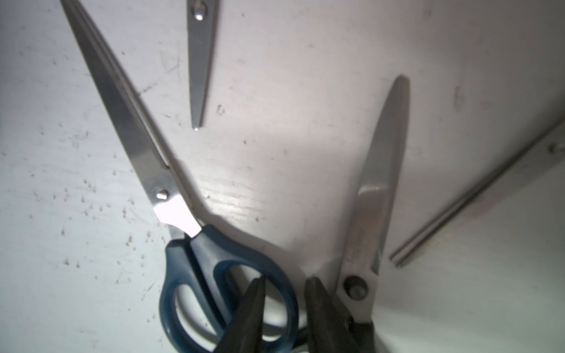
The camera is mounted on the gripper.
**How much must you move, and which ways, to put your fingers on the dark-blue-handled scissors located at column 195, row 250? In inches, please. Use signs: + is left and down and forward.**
(1.6, -0.8, 0.1)

